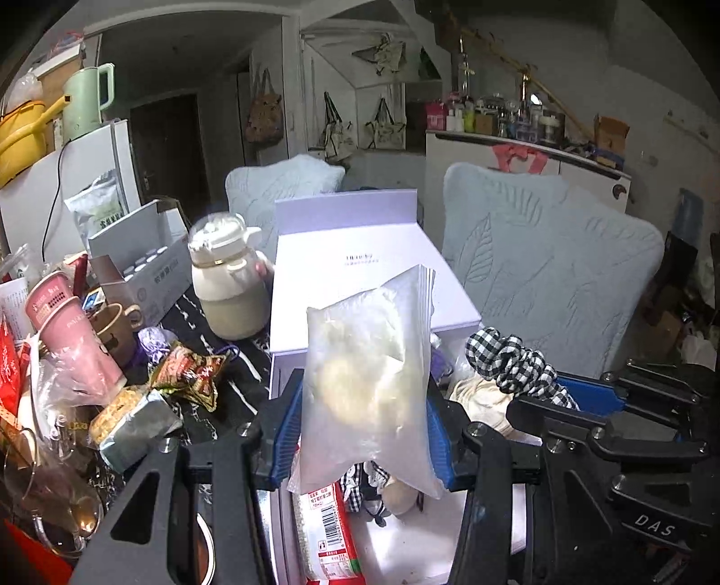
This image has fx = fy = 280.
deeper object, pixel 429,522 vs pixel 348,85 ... pixel 348,85
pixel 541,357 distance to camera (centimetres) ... 10.9
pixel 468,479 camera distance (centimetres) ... 6.2
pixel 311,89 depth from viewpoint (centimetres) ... 144.0
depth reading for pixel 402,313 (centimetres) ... 9.7
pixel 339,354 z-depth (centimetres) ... 10.3
